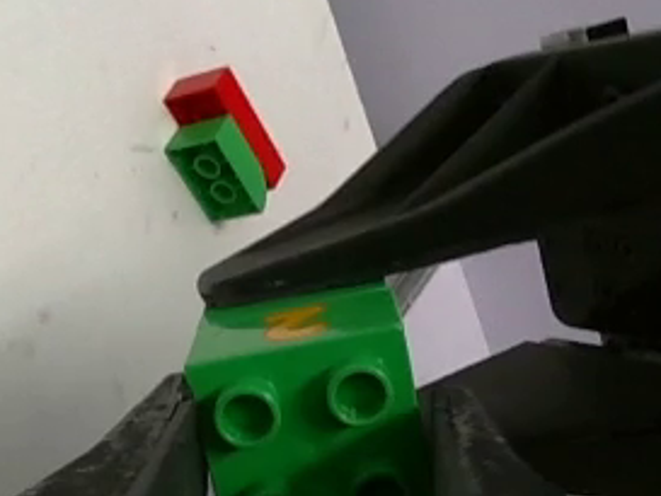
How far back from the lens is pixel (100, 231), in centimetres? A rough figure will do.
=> 42 cm.
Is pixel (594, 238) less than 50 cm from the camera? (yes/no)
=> Yes.
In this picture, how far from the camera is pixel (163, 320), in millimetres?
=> 448 mm.
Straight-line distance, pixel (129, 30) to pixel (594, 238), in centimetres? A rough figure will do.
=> 32 cm.
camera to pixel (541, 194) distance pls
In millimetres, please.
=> 145 mm.
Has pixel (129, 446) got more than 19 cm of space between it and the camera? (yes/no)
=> No.
